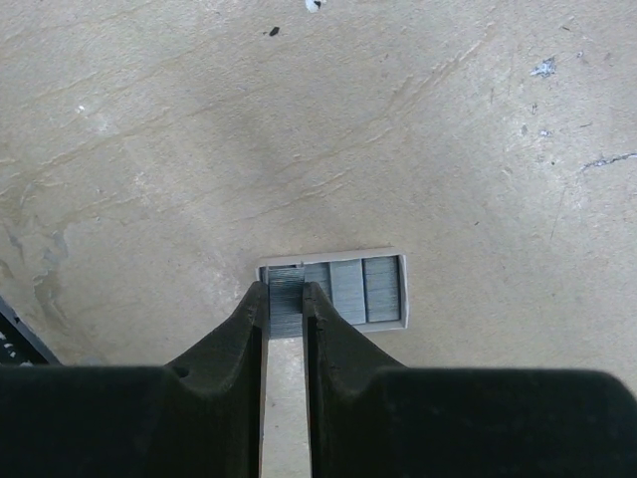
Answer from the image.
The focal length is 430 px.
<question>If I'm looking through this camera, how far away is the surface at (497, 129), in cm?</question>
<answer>16 cm</answer>
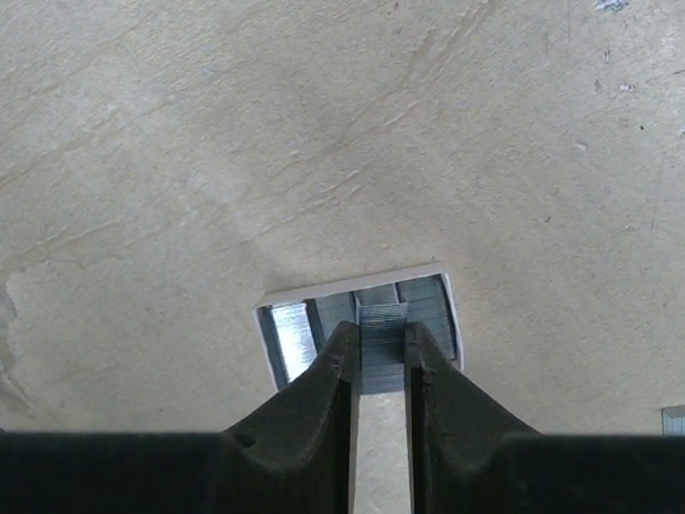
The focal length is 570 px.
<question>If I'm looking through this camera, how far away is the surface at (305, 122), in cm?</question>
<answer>16 cm</answer>
